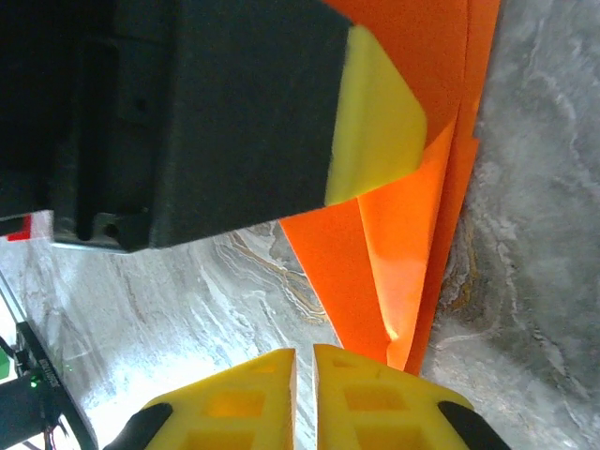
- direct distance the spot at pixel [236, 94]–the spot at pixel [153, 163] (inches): 0.7
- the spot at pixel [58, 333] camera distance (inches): 14.0
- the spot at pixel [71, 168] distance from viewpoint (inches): 2.5
